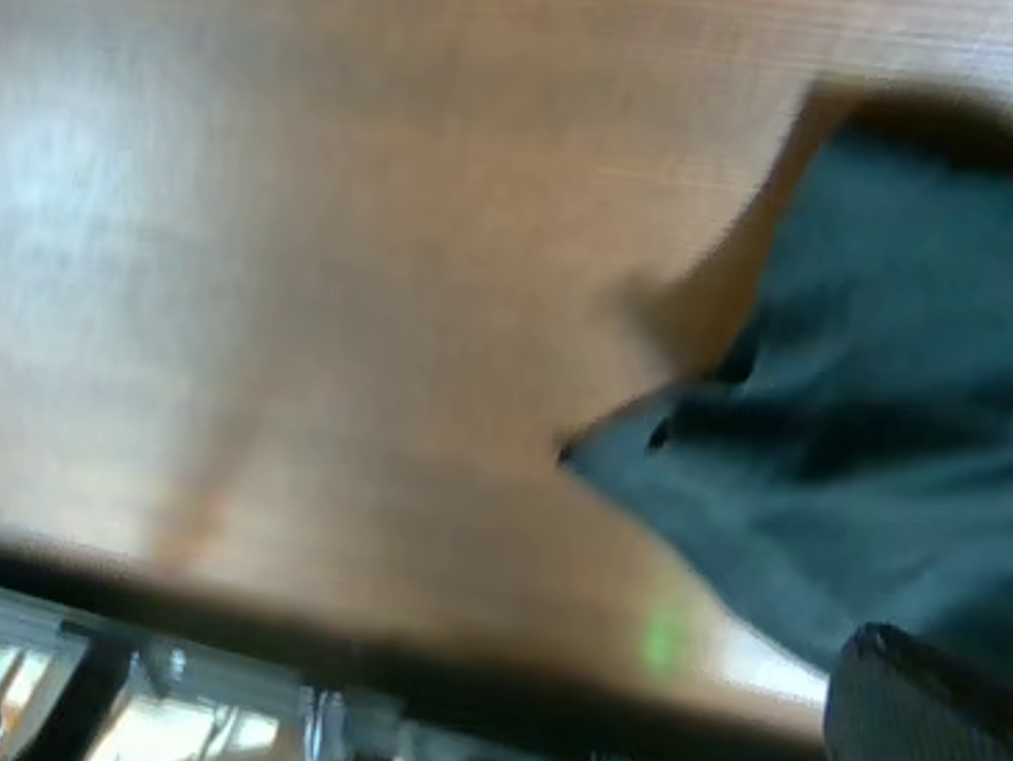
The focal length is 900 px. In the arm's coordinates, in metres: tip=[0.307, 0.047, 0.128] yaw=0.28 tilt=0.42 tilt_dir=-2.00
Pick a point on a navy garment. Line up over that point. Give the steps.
Navy garment: at (978, 454)
Where the gripper would land: (595, 80)
Offset right in the image ~ 0.104 m
Offset up in the image ~ -0.076 m
Image right, in the arm's axes = (cos(yaw), sin(yaw)) = (cos(0.28), sin(0.28)) = (0.961, 0.276)
Image up, in the arm's axes = (-sin(yaw), cos(yaw)) = (-0.276, 0.961)
Move = offset right * image right + offset up * image up = 0.104 * (0.961, 0.276) + (-0.076) * (-0.276, 0.961) = (0.121, -0.044) m
Goal = tip + move = (0.307, 0.047) + (0.121, -0.044) = (0.428, 0.003) m
Distance to move = sqrt(0.121**2 + (-0.044)**2) = 0.129 m
Lined up before moving (within 0.02 m)? 0.129 >= 0.02, so no
